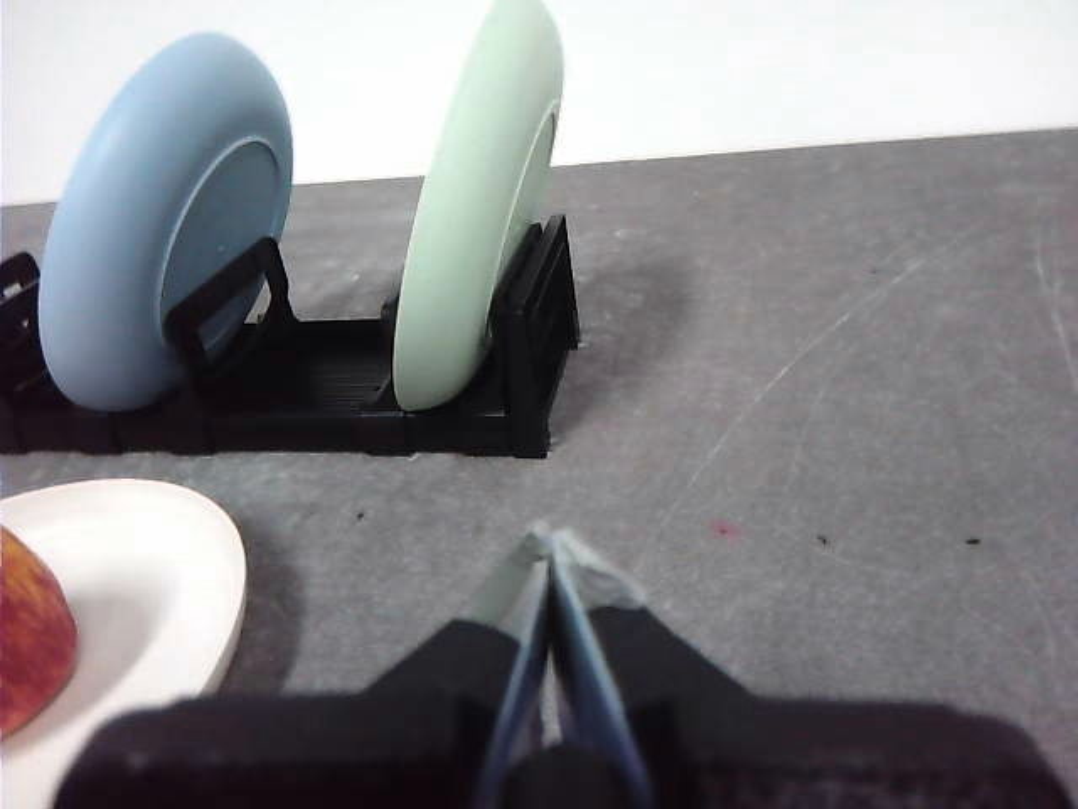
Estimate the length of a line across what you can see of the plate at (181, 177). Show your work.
Real span ≈ 17.8 cm
Edge pixels: (52, 376), (264, 68)
Span in pixels = √((264 − 52)² + (376 − 68)²) = 374 px
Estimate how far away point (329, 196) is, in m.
0.769
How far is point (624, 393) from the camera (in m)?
0.401
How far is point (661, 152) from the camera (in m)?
0.749
